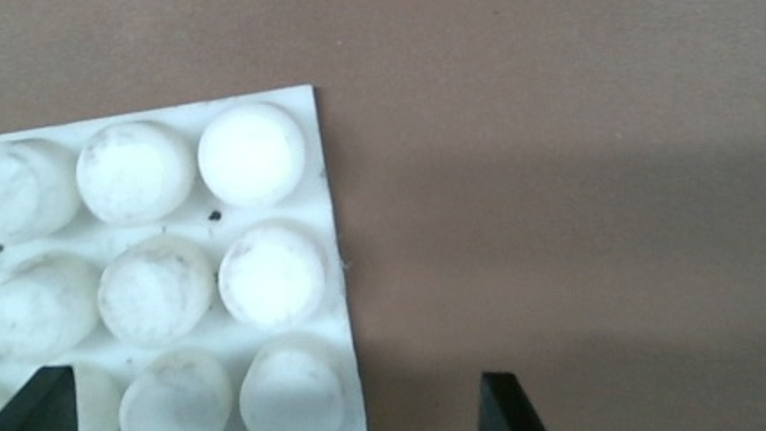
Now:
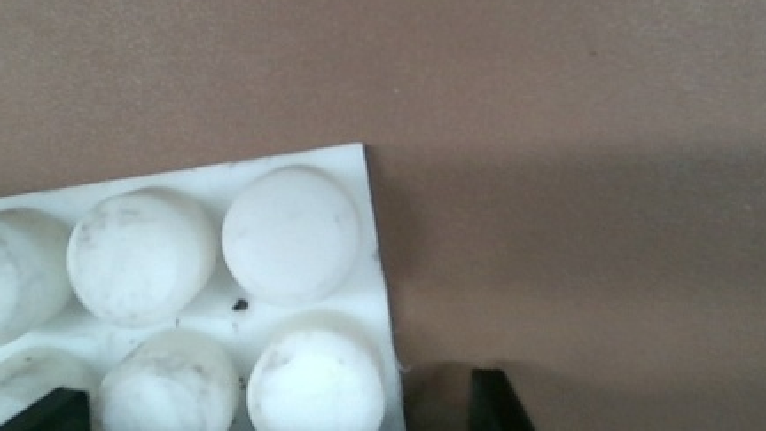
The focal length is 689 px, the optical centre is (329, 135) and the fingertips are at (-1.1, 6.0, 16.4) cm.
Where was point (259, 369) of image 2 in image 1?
[227, 257]
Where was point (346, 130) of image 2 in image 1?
[299, 75]
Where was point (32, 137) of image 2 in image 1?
[45, 83]
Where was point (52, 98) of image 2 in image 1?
[61, 51]
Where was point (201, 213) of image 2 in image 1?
[182, 141]
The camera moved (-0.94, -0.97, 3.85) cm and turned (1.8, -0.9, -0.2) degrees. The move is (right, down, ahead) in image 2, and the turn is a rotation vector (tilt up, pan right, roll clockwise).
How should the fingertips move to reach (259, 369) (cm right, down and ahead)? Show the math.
Same point in image 1: (227, 257)
Lens distortion: small
Without the rotation = (227, 257) rotated by (-1.8, 0.9, 0.2) degrees = (237, 279)
Disparity in y = 279 - 369 = -90 px
Pixels from centre = 279 - 135 = 144 px
Depth = (focal length · move down - pixels from centre · move ahead) / disparity = (689 · (-0.97) - 144 · 3.85) / (-90) = (-668.33 - 554.4) / (-90) = -1222.73 / (-90) = 13.6 cm
Right of the camera = (x - centre x) · depth / focal length = (259 - 329) · 13.6 / 689 = -1.4 cm
Down from the camera = (y - centre y) · depth / focal length = (369 - 135) · 13.6 / 689 = 4.6 cm
Offset = (right, down, depth) - fingertips = (-1.4, 4.6, 13.6) - (-1.1, 6.0, 16.4) = (-0.3, -1.4, -2.8) cm
Between the fingers? maybe
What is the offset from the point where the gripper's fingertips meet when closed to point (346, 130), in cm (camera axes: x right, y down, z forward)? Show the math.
Same point in image 1: (299, 75)
Lens distortion: small
Without the rotation = (299, 75) rotated by (-1.8, 0.9, 0.2) degrees = (310, 97)
Disparity in x = 310 - 346 = -36 px
Pixels from centre = 310 - 329 = -19 px
Depth = (focal length · move right - pixels from centre · move ahead) / disparity = (689 · (-0.94) - (-19) · 3.85) / (-36) = (-647.66 - (-73.15)) / (-36) = -574.51 / (-36) = 16.0 cm
Right of the camera = (x - centre x) · depth / focal length = (346 - 329) · 16.0 / 689 = 0.4 cm
Down from the camera = (y - centre y) · depth / focal length = (130 - 135) · 16.0 / 689 = -0.1 cm
Offset = (right, down, depth) - fingertips = (0.4, -0.1, 16.0) - (-1.1, 6.0, 16.4) = (1.5, -6.1, -0.4) cm
Between the fingers? no
